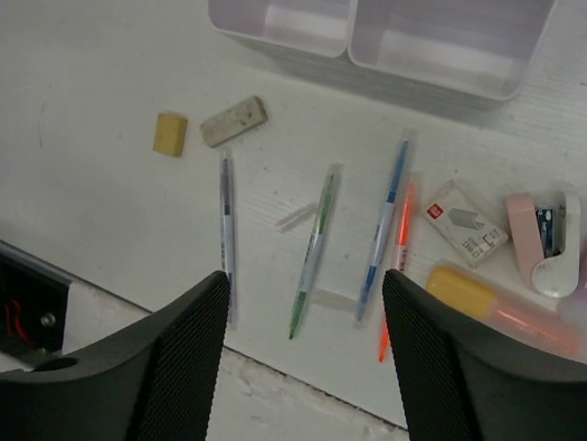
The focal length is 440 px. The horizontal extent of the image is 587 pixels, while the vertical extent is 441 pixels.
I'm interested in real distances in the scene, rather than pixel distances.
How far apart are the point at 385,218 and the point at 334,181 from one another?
0.156ft

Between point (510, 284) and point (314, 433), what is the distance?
0.195 meters

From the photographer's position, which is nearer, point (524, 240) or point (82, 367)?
point (82, 367)

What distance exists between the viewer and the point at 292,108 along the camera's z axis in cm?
33.5

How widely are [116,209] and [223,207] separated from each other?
11.4cm

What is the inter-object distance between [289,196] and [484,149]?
14.6cm

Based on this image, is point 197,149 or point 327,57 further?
point 197,149

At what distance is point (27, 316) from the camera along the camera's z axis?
1.456 feet

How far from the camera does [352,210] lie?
32.8 cm

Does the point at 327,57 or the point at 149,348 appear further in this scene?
the point at 327,57

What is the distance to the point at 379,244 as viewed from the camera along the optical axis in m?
0.316

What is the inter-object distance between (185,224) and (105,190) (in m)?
0.089

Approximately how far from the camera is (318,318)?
34.9 centimetres

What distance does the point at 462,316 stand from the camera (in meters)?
0.100

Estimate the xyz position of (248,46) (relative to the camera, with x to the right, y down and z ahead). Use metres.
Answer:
(-0.031, -0.122, 0.310)

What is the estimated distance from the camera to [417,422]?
0.104 meters

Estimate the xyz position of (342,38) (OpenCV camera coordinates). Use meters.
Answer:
(0.035, -0.130, 0.312)

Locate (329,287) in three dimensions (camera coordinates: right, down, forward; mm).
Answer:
(28, 52, 342)

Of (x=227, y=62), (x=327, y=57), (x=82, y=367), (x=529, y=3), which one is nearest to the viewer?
(x=82, y=367)

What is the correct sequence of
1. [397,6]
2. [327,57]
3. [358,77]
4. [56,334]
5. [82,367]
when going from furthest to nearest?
[56,334] > [358,77] > [397,6] > [327,57] > [82,367]

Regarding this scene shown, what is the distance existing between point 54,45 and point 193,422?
41.9 cm

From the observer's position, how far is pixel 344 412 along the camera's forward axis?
347 millimetres

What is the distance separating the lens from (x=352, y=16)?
0.232m
